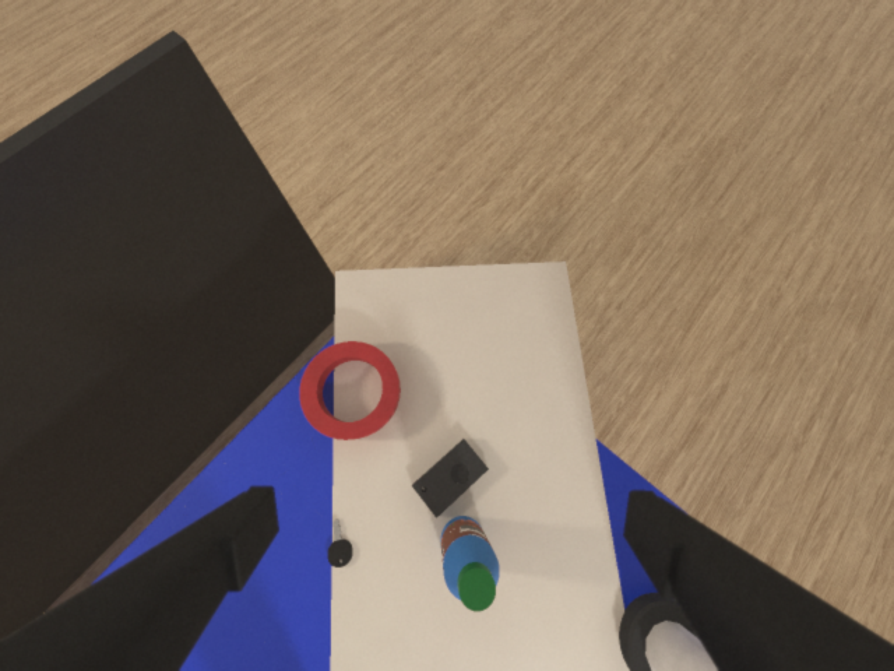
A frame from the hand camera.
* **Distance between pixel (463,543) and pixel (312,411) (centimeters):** 21.4
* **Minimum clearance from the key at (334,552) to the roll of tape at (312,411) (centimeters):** 8.6
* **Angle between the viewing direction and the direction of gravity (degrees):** 15
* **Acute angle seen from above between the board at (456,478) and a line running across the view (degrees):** 40
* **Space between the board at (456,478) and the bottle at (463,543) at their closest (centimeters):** 1.4
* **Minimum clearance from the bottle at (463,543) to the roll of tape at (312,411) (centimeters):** 13.1
